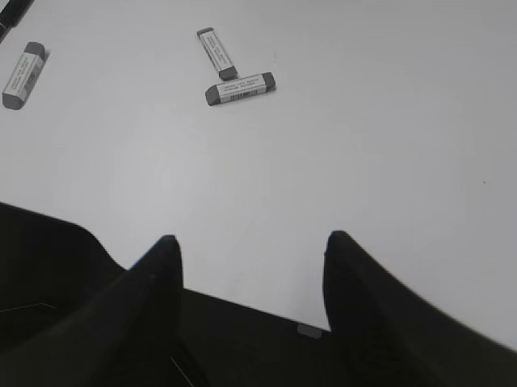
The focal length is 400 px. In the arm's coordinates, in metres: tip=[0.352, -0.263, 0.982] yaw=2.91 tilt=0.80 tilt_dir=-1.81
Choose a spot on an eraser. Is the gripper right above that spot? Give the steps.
Eraser: pixel (259, 84)
Where the gripper would land: (249, 306)
Offset right in the picture: about 0.010 m
Offset up in the picture: about 0.194 m
Picture right, in the arm's axes = (cos(yaw), sin(yaw)) = (cos(2.91), sin(2.91)) = (-0.973, 0.230)
Picture up, in the arm's axes = (-sin(yaw), cos(yaw)) = (-0.230, -0.973)
Move = offset right * picture right + offset up * picture up = 0.010 * (-0.973, 0.230) + 0.194 * (-0.230, -0.973) = (-0.054, -0.186) m
New position = tip + move = (0.352, -0.263) + (-0.054, -0.186) = (0.298, -0.449) m
Length of the move = sqrt((-0.054)^2 + (-0.186)^2) = 0.194 m
Lined up (within 0.02 m)? 0.194 >= 0.02, so no
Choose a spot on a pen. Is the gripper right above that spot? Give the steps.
Pen: pixel (11, 14)
Where the gripper would land: (249, 306)
Offset right in the picture: about -0.225 m
Offset up in the picture: about 0.267 m
Picture right, in the arm's axes = (cos(yaw), sin(yaw)) = (cos(2.91), sin(2.91)) = (-0.973, 0.230)
Picture up, in the arm's axes = (-sin(yaw), cos(yaw)) = (-0.230, -0.973)
Move = offset right * picture right + offset up * picture up = -0.225 * (-0.973, 0.230) + 0.267 * (-0.230, -0.973) = (0.158, -0.312) m
New position = tip + move = (0.352, -0.263) + (0.158, -0.312) = (0.510, -0.575) m
Length of the move = sqrt(0.158^2 + (-0.312)^2) = 0.350 m
Lined up (within 0.02 m)? 0.350 >= 0.02, so no
